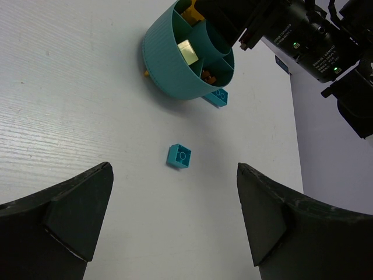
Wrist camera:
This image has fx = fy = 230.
Give your best guess for how wide the small teal lego seen at column 181, row 156 is. A rough figure will do. Reply in plain English.
Best guess: 4 cm.
I need to know which is nearer the camera, the round teal divided bowl seen at column 172, row 64 or the longer teal lego seen at column 216, row 97. Reply in plain English.
The round teal divided bowl, by the look of it.
Report the point-to-point distance between the longer teal lego seen at column 216, row 97 and the small teal lego seen at column 181, row 156. A rough figure will do. Reply in plain English.
roughly 17 cm
Could you estimate how far the pale lime lego seen at column 188, row 52 is from the camera? A rough figure will do. Reply in plain English.
I'd estimate 32 cm.
